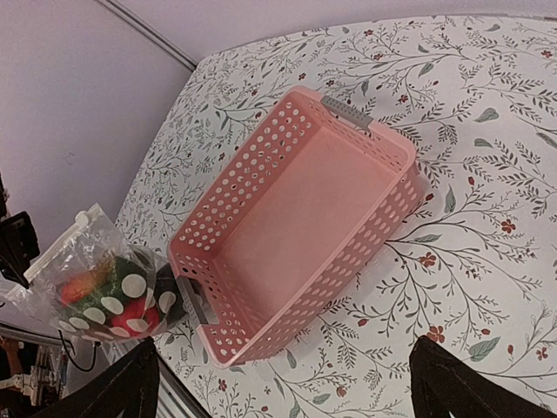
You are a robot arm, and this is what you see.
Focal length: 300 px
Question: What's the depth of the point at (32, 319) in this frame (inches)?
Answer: 26.1 inches.

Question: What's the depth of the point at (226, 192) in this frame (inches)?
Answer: 16.0 inches.

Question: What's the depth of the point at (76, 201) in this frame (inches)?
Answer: 29.0 inches.

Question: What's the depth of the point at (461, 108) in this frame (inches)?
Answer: 11.8 inches.

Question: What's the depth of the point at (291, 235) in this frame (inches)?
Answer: 15.0 inches.

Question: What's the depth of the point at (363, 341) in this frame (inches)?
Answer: 11.0 inches.

